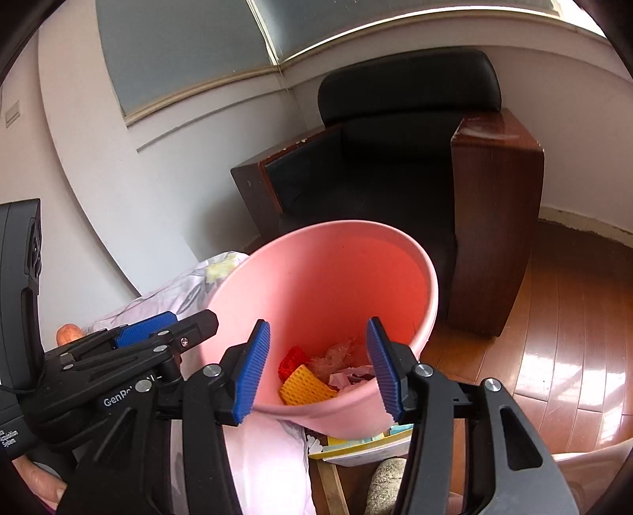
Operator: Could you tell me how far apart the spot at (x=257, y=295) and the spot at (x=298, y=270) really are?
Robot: around 6.2 cm
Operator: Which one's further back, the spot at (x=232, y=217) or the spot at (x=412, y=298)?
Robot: the spot at (x=232, y=217)
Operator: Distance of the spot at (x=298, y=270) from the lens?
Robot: around 31.4 cm
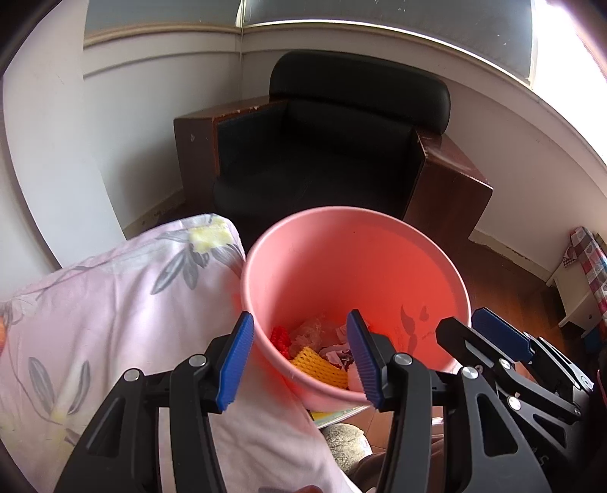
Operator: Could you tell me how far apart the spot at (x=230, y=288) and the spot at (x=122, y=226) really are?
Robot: around 102.2 cm
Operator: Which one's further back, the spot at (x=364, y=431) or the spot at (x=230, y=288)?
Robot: the spot at (x=364, y=431)
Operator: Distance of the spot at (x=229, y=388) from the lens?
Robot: around 7.3 cm
